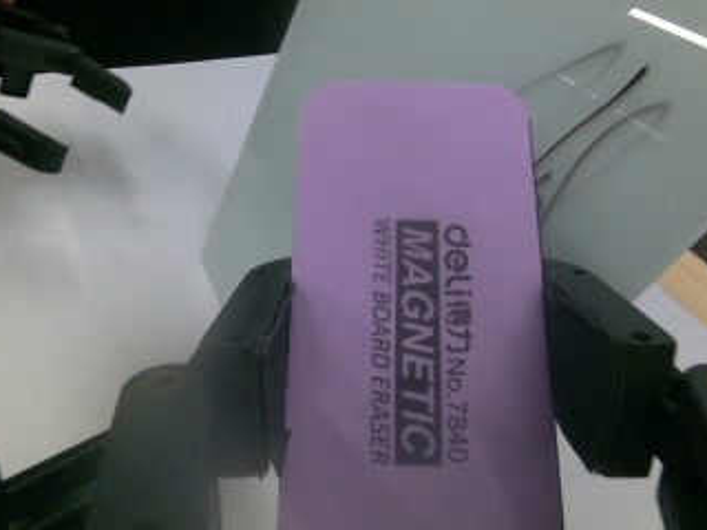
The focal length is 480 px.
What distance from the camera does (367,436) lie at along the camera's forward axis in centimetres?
8.6

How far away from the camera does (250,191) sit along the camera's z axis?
0.927 feet

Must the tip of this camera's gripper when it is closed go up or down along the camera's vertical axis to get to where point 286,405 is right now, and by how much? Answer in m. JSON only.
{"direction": "down", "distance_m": 0.017}

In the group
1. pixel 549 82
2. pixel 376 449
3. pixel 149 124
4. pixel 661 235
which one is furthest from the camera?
pixel 149 124

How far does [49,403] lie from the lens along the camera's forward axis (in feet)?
0.841

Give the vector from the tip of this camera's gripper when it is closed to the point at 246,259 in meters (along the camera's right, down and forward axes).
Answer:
(-0.076, -0.012, 0.173)

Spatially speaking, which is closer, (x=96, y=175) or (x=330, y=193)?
(x=330, y=193)

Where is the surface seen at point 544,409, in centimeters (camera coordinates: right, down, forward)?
(3.4, 2.6, 8.5)

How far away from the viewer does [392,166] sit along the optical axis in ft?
0.315

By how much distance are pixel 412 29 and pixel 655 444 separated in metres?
0.169

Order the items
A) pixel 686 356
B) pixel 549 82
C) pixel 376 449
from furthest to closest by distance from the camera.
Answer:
pixel 686 356
pixel 549 82
pixel 376 449

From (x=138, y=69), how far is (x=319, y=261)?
19.99 inches

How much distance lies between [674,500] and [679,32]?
0.118m

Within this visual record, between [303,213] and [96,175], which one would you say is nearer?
[303,213]

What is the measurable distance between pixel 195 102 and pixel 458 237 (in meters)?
0.448

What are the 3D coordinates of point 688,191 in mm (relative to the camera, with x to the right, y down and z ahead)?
(86, -19, 120)

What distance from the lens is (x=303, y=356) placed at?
0.296 ft

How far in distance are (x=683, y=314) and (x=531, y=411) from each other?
1.138ft

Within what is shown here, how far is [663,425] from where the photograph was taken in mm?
68

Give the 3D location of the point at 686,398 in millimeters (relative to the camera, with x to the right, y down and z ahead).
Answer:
(46, 18, 64)

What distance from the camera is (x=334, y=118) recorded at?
9.9cm

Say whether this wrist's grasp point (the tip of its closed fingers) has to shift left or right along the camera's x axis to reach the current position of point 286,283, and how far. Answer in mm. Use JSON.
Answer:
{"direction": "left", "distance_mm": 26}

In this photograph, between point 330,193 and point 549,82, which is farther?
point 549,82

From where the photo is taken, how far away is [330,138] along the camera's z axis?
98 mm

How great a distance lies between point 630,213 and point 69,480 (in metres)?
0.139

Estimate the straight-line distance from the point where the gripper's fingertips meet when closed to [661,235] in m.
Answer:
0.072

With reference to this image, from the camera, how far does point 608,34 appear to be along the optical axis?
13.5 cm
